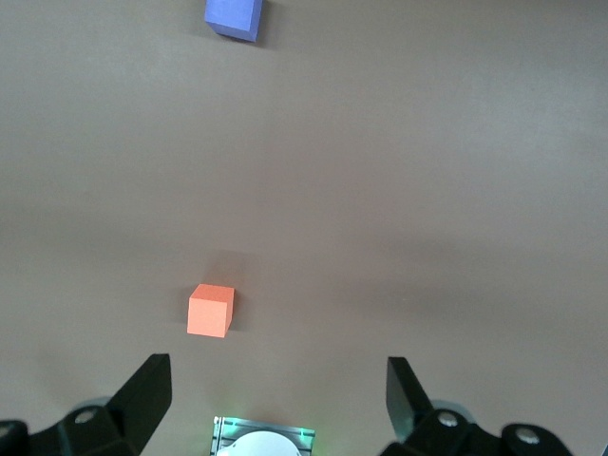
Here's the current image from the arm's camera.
What's the along-axis gap between the gripper tips and the orange block located at (x=210, y=306)? Roughly is fine. Tell me briefly. Roughly 40 cm ahead of the tips.
If I wanted my jaws lined up with the orange block located at (x=210, y=306), how far would I slide sideways? Roughly is fine. Answer in a sentence. I'd say 14 cm left.
